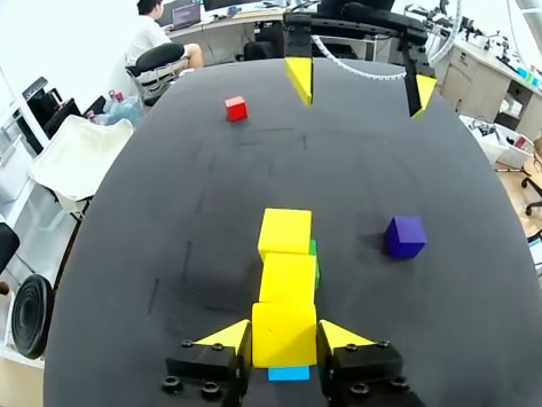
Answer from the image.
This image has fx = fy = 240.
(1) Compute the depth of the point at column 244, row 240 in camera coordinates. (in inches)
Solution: Approximately 9.9 in
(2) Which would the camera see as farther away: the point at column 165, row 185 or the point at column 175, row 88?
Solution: The point at column 175, row 88
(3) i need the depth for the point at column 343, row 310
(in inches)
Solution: Approximately 7.7 in
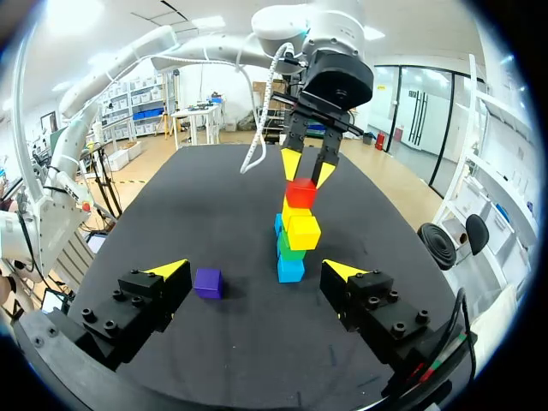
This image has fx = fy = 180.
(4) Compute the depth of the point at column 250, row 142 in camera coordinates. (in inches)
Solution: Approximately 127.2 in
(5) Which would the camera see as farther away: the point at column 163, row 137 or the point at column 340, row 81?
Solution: The point at column 163, row 137
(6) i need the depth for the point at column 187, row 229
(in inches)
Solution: Approximately 12.0 in
